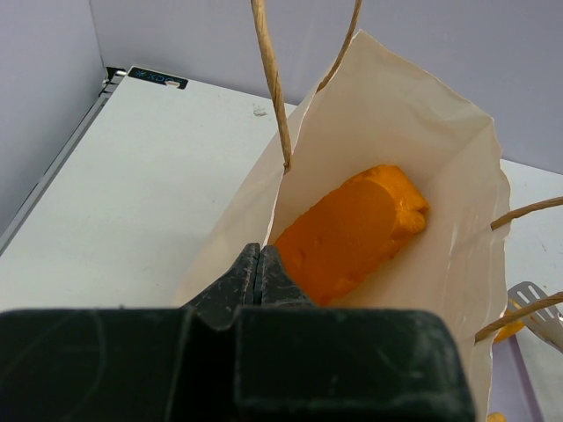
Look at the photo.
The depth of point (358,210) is 29.8 cm.
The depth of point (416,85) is 25.6 cm.
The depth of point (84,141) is 54.4 cm.
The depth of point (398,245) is 28.6 cm.
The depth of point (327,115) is 28.6 cm.
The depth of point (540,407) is 44.3 cm.
